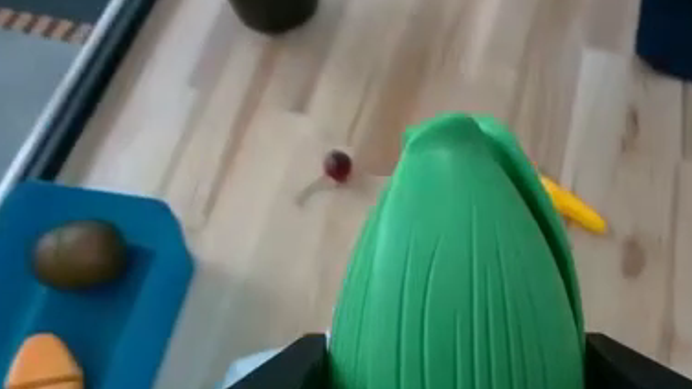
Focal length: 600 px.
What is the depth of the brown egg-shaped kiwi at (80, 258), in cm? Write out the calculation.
True span ≈ 4.7 cm
Opposite edges: (71, 222), (87, 286)
Span in pixels = √((87 − 71)² + (286 − 222)²) = 66 px
Distance = focal length × true span ÷ span in pixels = 600 × 4.7 ÷ 66 = 42.7 cm
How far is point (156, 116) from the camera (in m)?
0.519
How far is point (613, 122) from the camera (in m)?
0.506
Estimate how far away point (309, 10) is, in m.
0.547
